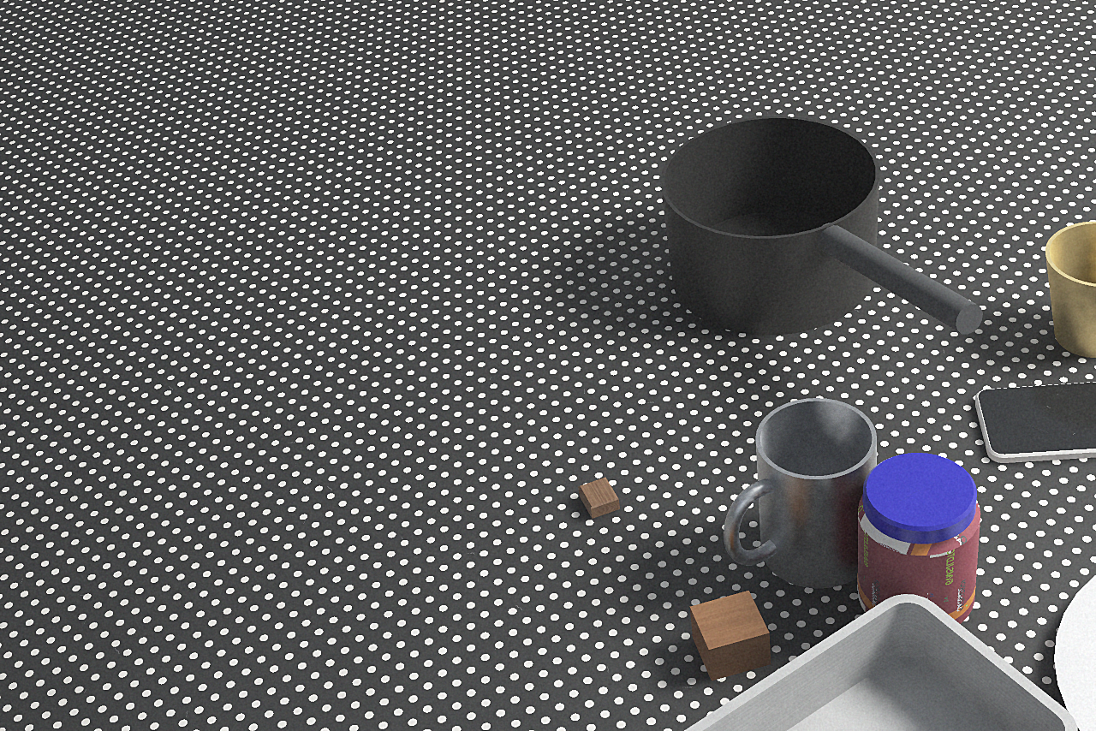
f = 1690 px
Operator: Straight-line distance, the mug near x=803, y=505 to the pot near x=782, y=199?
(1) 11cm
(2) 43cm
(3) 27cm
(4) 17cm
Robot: 2
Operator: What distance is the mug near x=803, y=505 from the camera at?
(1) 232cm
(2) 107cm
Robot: 2
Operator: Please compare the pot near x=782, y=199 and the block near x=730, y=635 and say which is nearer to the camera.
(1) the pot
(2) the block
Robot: 2
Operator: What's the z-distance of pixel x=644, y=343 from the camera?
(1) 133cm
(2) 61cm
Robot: 1
